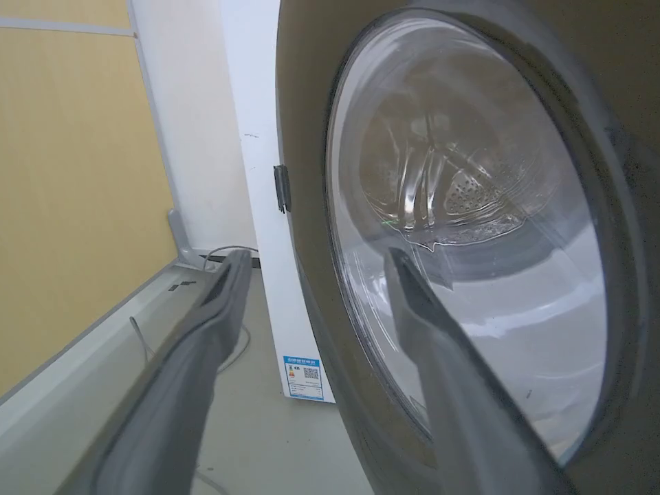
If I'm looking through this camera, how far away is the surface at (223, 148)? approximately 995 millimetres
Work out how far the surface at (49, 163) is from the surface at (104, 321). approximately 436 millimetres
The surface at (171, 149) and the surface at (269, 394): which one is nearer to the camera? the surface at (269, 394)
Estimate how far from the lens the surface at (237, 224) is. approximately 1122 millimetres
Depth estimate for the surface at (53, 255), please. approximately 739 millimetres
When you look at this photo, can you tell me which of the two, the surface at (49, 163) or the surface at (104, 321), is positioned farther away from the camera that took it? the surface at (104, 321)
